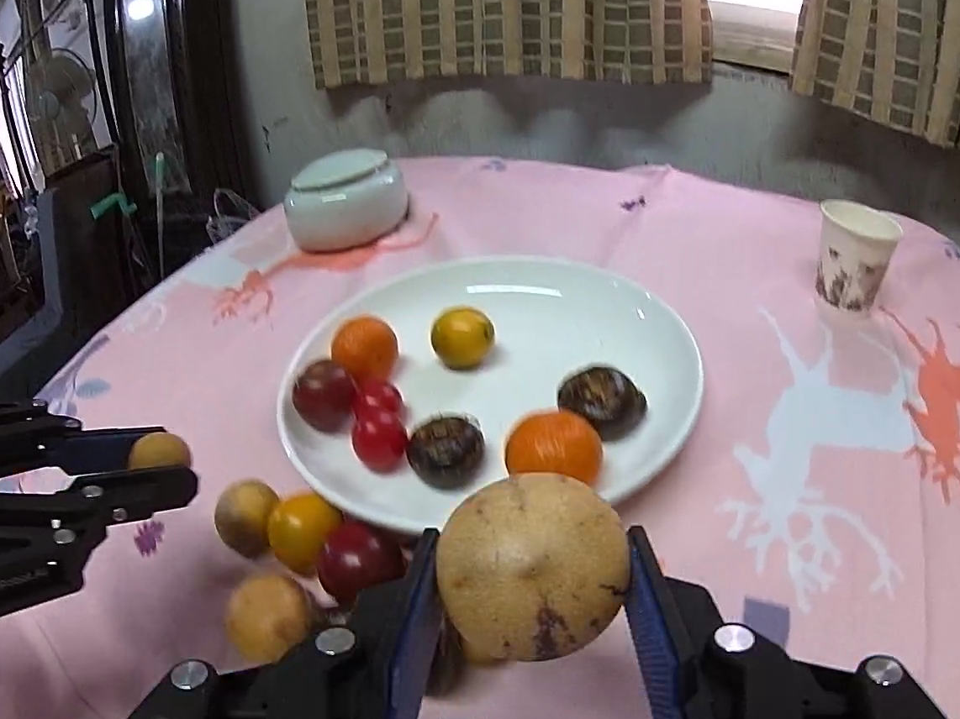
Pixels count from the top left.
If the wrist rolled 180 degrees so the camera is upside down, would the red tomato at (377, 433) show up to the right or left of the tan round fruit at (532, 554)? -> right
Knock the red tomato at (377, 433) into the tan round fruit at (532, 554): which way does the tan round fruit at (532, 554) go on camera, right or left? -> right
